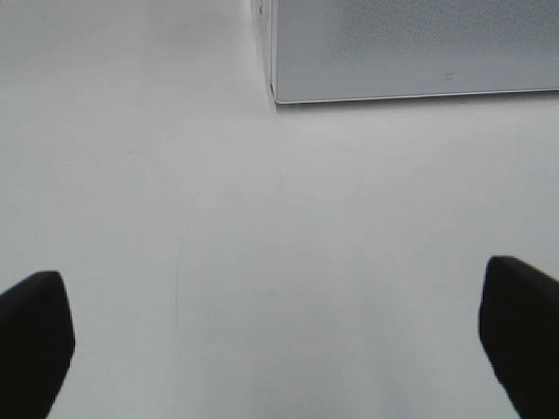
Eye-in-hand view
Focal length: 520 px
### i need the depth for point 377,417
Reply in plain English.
Roughly 36.1 centimeters.

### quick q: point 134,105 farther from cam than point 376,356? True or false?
true

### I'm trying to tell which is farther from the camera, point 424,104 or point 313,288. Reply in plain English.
The farther one is point 424,104.

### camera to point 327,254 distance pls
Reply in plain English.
About 44.1 centimeters.

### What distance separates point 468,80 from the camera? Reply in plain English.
About 53.8 centimeters from the camera.

